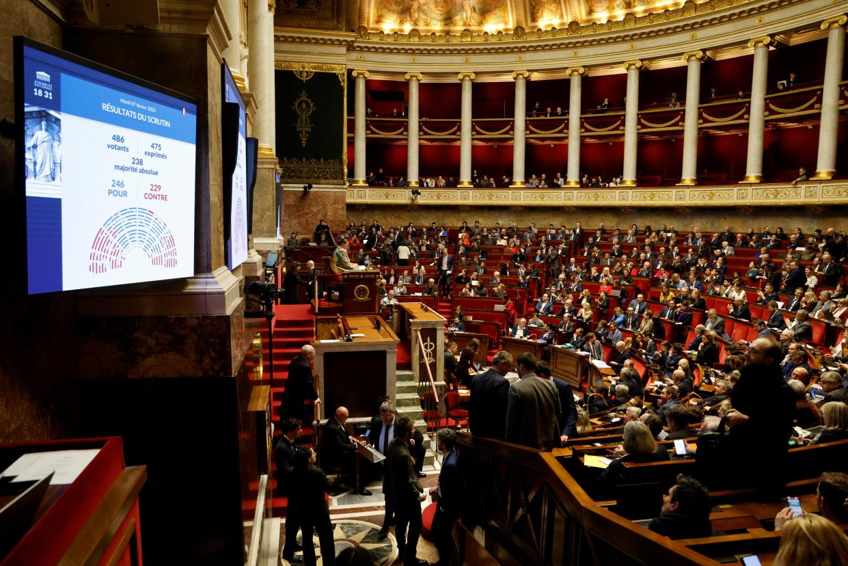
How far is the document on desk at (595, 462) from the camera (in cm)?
482.8
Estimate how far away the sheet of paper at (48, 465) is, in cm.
169.2
